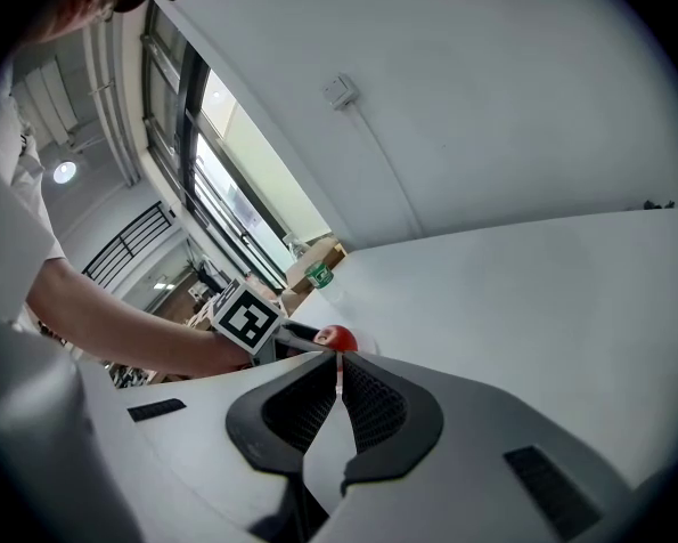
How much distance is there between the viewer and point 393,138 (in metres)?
0.40

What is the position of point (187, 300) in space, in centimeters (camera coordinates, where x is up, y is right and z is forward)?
(-68.5, -347.9, 321.5)

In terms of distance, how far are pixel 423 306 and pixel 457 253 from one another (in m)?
0.16

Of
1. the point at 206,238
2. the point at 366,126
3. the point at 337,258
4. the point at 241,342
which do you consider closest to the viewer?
the point at 241,342

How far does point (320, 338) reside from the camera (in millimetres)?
281

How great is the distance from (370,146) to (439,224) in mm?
321

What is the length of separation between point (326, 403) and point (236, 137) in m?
1.70

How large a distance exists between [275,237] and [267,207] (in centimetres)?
37.3

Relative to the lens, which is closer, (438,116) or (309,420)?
(309,420)

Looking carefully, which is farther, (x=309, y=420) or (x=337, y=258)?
(x=337, y=258)

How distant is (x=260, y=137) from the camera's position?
94.0 cm

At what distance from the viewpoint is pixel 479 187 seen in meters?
0.35

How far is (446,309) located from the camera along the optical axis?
0.863ft

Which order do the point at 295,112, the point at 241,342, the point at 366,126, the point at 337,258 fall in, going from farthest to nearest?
the point at 337,258 > the point at 295,112 > the point at 366,126 > the point at 241,342

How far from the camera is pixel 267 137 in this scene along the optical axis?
576mm

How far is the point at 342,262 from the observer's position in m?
0.69

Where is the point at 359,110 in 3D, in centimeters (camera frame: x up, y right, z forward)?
(45.6, 5.7, 37.9)

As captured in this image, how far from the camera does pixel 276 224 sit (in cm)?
153.7

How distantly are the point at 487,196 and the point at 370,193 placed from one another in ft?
1.18

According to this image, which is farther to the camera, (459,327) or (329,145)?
(329,145)

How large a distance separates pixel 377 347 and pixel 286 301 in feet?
2.44

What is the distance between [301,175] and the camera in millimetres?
638

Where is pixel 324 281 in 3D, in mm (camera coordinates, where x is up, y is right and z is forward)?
(-26, -39, 452)
